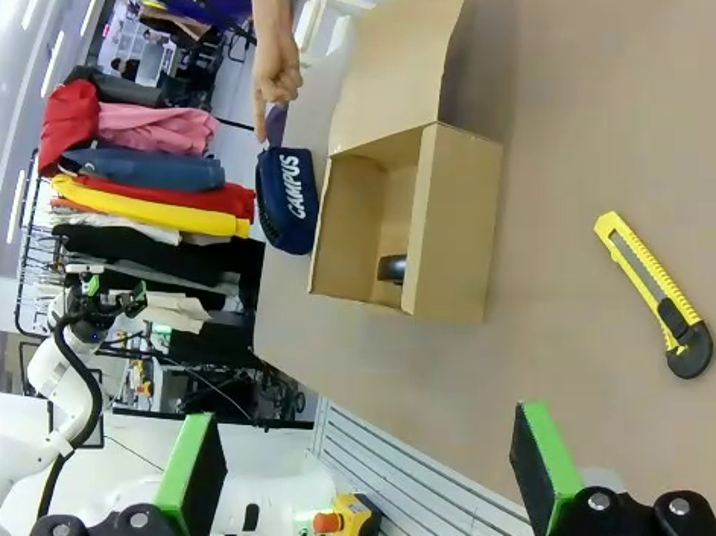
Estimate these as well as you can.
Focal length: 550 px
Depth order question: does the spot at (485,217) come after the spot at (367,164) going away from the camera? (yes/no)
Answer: No
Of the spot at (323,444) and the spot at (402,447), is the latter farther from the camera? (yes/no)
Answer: No
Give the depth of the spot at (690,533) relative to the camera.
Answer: Roughly 0.08 metres
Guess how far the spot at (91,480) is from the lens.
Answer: Roughly 1.07 metres
